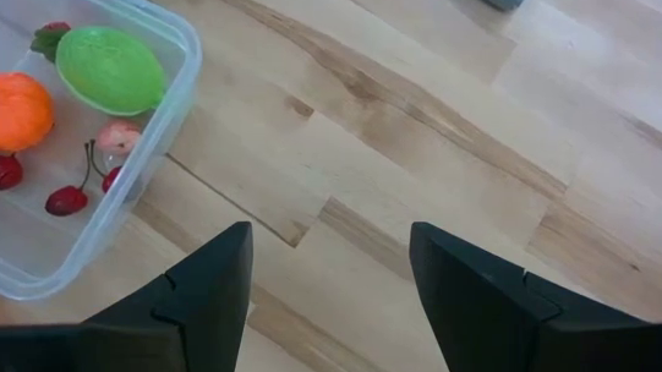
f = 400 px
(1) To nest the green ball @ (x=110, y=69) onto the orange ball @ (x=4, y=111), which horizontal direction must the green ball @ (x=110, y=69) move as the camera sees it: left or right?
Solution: left
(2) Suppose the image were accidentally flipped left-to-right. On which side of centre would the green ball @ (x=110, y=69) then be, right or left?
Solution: right
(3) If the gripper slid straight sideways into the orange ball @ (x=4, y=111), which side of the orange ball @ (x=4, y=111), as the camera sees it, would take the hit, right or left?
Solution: right
